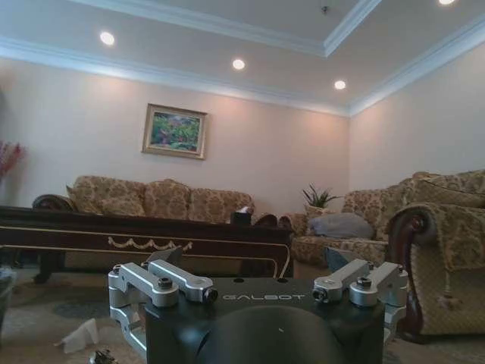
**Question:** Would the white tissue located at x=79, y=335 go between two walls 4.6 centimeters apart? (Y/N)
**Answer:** N

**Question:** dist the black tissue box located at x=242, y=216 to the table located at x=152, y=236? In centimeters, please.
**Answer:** About 62 centimeters apart.

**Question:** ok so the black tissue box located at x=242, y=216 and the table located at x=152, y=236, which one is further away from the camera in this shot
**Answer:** The black tissue box sits farther back.

